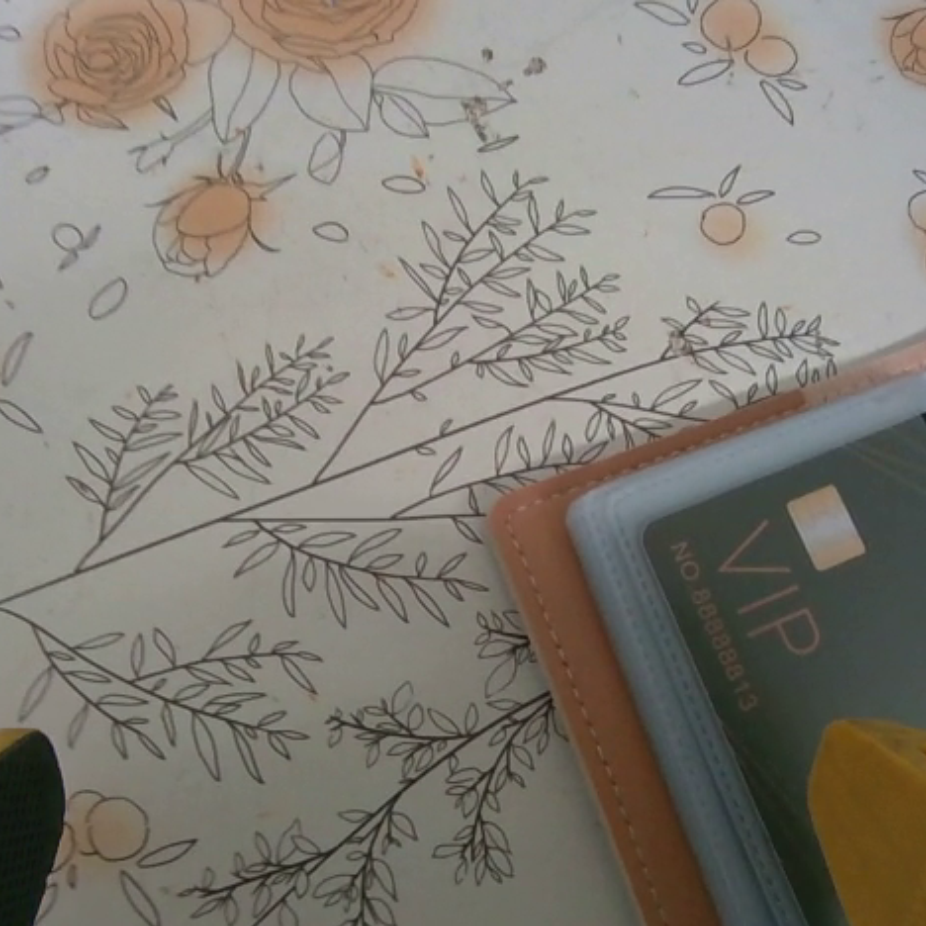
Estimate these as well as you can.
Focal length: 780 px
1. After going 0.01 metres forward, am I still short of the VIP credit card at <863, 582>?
yes
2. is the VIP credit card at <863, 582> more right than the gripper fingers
yes
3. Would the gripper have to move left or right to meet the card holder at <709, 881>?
right
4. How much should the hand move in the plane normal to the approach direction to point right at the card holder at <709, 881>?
0.040 metres right / 0.029 metres down
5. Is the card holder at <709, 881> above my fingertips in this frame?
no
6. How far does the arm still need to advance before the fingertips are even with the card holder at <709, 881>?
0.007 metres
